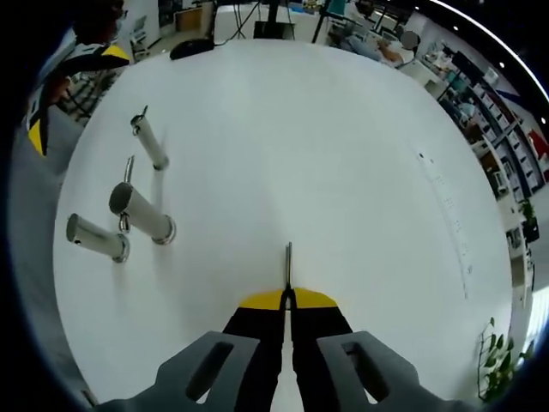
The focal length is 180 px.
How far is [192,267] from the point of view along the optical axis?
124mm

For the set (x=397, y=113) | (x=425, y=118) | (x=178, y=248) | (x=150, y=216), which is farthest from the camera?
(x=425, y=118)

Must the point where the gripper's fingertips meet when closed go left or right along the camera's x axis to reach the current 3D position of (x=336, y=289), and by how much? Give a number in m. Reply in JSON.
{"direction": "right", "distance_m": 0.041}

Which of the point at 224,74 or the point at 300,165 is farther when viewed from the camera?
the point at 224,74

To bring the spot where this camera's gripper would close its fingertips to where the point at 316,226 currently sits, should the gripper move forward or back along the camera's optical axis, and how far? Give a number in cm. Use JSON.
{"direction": "forward", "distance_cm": 3.1}

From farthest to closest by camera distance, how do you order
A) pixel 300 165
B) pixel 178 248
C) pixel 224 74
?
pixel 224 74
pixel 300 165
pixel 178 248

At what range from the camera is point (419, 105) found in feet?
1.20

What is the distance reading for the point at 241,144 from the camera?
176mm

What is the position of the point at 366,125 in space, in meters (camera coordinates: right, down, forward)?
(0.125, -0.125, 0.233)

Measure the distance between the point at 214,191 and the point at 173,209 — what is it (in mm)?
40

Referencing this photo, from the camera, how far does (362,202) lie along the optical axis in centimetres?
17.5

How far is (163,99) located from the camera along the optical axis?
0.19 metres

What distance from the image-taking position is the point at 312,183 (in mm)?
172

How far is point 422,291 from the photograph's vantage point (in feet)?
0.48

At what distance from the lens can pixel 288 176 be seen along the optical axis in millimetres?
170

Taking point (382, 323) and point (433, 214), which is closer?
point (382, 323)

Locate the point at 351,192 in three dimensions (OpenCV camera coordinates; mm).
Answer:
(69, -17, 177)

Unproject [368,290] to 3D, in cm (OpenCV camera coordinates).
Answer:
(7.7, 7.4, 14.1)

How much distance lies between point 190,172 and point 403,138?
321 mm

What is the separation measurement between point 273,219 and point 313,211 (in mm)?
37

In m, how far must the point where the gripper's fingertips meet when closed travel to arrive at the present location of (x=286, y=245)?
0.04

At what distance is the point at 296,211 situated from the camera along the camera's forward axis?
0.518 ft

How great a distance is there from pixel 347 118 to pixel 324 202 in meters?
0.15

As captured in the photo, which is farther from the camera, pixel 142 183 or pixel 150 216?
pixel 142 183

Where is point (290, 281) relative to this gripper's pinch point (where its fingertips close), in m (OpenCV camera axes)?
(0.001, -0.005, 0.008)

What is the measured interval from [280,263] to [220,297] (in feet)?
0.18

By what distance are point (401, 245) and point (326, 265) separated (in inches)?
3.76
